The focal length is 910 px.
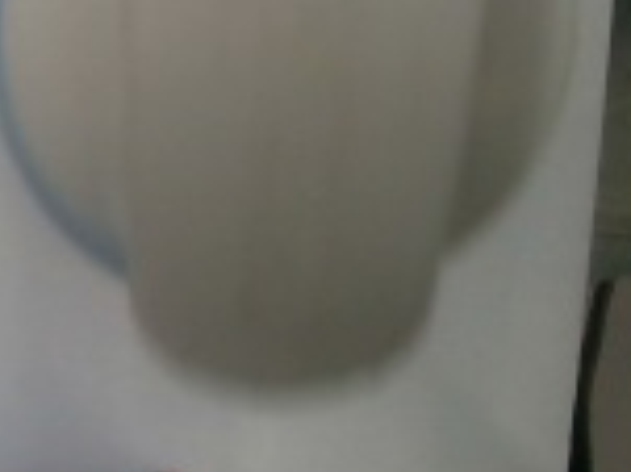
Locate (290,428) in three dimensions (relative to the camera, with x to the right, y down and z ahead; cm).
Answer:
(-1.1, 6.9, 33.9)

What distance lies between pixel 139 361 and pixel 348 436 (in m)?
0.081

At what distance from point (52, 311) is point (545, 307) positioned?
16.9 cm

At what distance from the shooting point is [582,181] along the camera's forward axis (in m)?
0.307

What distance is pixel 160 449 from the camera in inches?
13.41

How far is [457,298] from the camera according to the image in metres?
0.321

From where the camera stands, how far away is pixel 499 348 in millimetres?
330

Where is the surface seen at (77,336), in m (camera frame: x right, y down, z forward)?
(-0.085, 0.036, 0.319)

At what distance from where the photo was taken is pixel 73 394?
0.328 meters

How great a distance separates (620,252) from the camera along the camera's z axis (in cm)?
47.3

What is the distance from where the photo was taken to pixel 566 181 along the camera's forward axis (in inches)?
12.06

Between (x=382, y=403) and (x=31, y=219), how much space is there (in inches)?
5.52

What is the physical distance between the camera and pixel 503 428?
0.344 m

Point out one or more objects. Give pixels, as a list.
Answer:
- white cap (282, 77)
